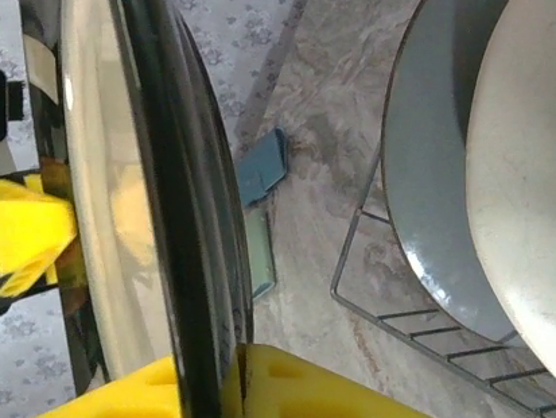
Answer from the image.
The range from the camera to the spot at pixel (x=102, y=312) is 20.5 centimetres.
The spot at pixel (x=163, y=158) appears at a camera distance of 5.9 centimetres.
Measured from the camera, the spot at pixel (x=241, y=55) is 77.6 centimetres away.
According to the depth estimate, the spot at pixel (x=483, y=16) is 21.9 centimetres from the camera.
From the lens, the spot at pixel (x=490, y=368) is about 39.2 centimetres away.
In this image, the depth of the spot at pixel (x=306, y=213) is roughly 61.5 centimetres.
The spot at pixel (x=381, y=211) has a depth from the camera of 51.6 centimetres.
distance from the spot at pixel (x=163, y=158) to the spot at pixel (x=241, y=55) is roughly 75.3 centimetres
